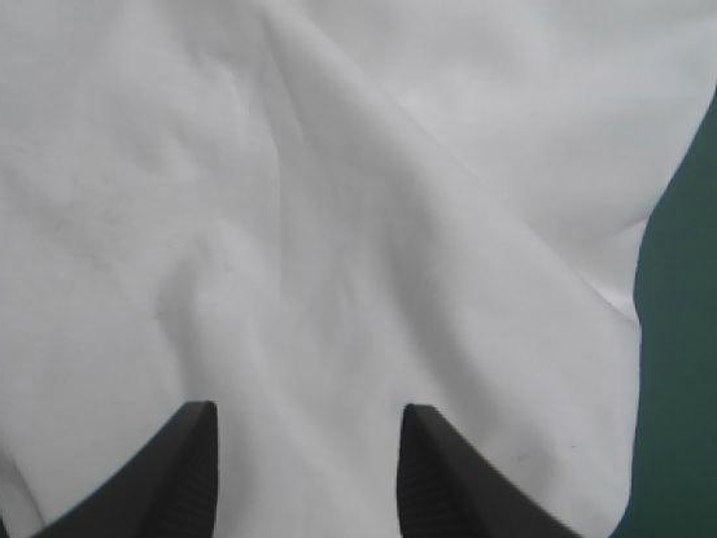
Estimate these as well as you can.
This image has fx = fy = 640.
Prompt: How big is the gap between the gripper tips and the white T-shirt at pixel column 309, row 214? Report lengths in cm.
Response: 11.8 cm

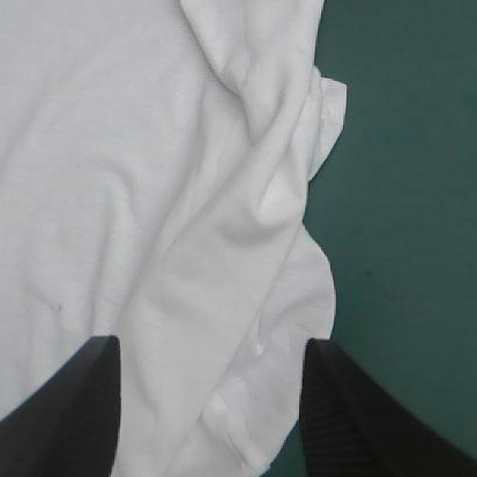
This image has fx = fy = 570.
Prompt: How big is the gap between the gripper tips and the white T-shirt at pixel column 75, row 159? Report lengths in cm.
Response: 23.7 cm

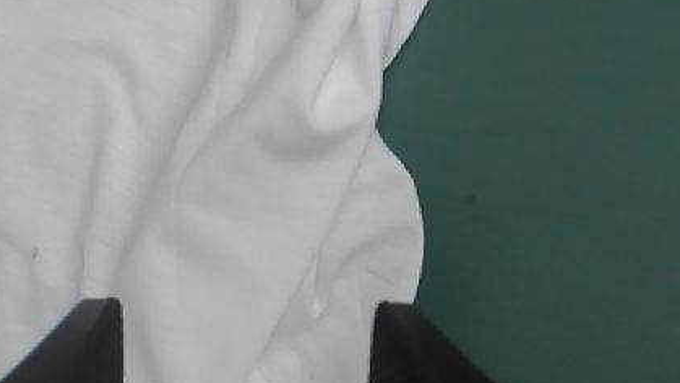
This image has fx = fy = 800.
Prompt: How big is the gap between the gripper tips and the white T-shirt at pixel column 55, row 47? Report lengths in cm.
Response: 23.5 cm

